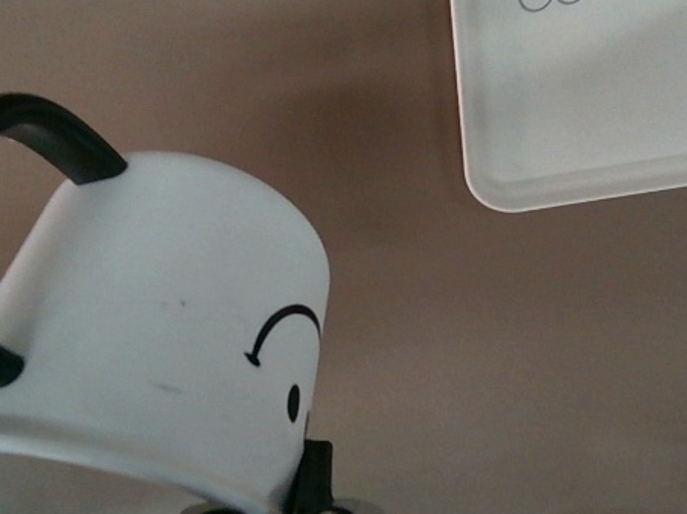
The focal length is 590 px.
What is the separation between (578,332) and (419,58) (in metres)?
0.25

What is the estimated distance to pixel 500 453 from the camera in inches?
20.63

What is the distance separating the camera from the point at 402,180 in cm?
38.5

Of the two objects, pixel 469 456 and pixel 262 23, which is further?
pixel 469 456

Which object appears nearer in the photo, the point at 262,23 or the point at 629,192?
the point at 262,23

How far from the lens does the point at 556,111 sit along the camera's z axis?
36.1 cm

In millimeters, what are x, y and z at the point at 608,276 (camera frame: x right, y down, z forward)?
(191, 14, 428)

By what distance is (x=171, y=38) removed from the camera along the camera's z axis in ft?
1.10

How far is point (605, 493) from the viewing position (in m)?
0.56

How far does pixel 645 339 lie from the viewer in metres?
0.46

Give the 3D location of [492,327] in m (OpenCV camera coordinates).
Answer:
(0.113, 0.054, 0.450)

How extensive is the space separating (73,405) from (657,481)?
1.919 feet

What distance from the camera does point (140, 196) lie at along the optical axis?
133mm

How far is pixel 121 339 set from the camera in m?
0.11

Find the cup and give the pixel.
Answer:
[140, 353]

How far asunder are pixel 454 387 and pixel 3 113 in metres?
0.42

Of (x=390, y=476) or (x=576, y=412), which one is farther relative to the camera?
(x=390, y=476)

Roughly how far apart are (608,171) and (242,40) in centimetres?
24.3
